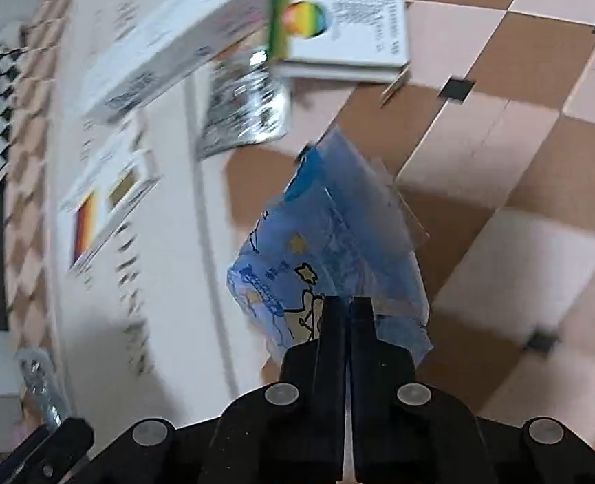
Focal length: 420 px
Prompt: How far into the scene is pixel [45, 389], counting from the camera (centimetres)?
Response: 22.1

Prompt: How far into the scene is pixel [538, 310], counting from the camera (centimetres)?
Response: 15.0

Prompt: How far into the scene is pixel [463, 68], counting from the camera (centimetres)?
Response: 17.5

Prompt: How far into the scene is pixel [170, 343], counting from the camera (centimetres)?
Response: 26.2

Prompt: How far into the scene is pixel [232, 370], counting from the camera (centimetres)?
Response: 23.0

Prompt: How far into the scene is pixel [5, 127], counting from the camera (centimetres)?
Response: 90.6

